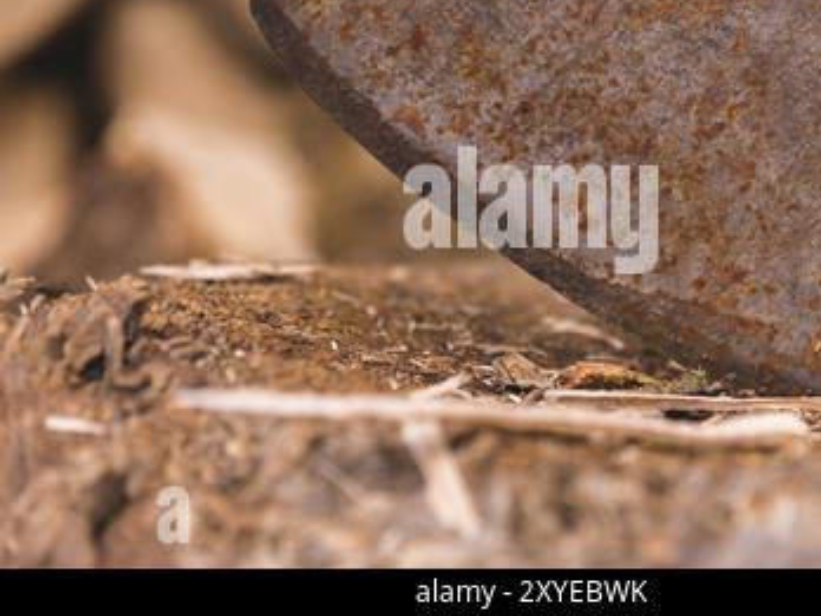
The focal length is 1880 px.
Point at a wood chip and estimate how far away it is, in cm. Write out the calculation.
Position in the image: (491, 418)
Opposite edges: (175, 400), (803, 433)
Size in the image = √((803 - 175)² + (433 - 400)²) = 629 px
Physical size ≈ 9.0 cm
Depth = focal length × physical size / size in the image = 1880 × 9.0 / 629 = 26.9 cm
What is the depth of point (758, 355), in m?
0.32
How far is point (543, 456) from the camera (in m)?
0.26
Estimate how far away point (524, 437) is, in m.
0.26
